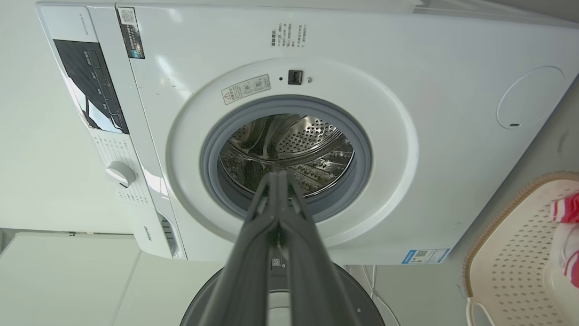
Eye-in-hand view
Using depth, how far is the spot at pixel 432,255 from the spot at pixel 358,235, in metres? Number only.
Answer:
0.243
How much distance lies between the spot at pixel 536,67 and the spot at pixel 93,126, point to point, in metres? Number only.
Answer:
0.746
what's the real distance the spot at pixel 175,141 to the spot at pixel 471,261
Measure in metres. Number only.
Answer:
0.589
